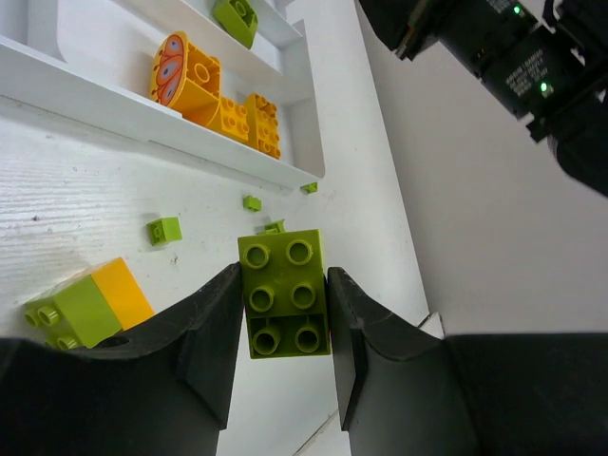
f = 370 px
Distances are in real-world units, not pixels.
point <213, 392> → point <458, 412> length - 2.8 inches
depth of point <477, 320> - 28.0 inches
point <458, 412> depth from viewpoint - 1.4 inches
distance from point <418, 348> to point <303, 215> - 13.6 inches
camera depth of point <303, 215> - 16.2 inches
